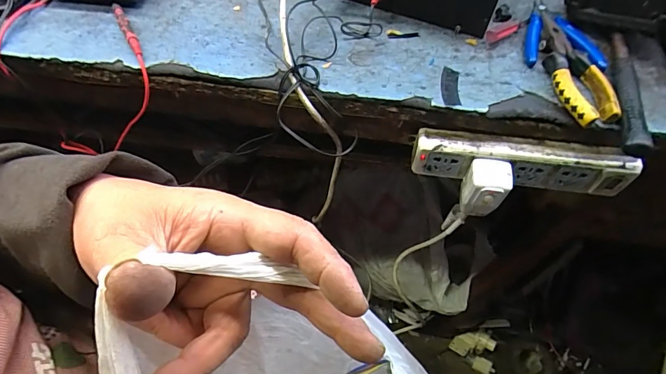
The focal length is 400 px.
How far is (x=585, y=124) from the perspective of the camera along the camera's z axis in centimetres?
36.0

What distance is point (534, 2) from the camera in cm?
47.4

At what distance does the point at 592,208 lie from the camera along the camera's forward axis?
51.3cm

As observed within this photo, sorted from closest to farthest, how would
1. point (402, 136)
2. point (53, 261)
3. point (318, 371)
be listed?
point (53, 261), point (318, 371), point (402, 136)

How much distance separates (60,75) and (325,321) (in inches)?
15.43

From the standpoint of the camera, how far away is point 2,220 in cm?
21.8

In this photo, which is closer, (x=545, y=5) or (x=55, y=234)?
(x=55, y=234)

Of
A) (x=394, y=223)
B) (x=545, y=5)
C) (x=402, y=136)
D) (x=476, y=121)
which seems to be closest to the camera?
(x=476, y=121)

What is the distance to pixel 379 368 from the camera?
0.403 metres

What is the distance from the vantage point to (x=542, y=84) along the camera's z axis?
1.308 ft

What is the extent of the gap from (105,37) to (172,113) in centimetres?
9.7

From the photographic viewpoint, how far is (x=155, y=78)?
1.283 feet

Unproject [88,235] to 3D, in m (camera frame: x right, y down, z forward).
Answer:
(-0.112, 0.022, 0.183)

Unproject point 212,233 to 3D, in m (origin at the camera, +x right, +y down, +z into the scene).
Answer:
(-0.059, 0.023, 0.194)

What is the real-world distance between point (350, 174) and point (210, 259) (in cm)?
71.4

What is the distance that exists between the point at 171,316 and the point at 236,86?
0.240 meters

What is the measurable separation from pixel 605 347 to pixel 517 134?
909 millimetres

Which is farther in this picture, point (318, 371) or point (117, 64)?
point (117, 64)

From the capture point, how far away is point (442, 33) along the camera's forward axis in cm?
44.4

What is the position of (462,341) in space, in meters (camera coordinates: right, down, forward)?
(0.321, 0.384, 0.994)

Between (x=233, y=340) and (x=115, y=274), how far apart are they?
91 millimetres

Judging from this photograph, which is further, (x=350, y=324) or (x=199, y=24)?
(x=199, y=24)

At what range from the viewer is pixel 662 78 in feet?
1.365
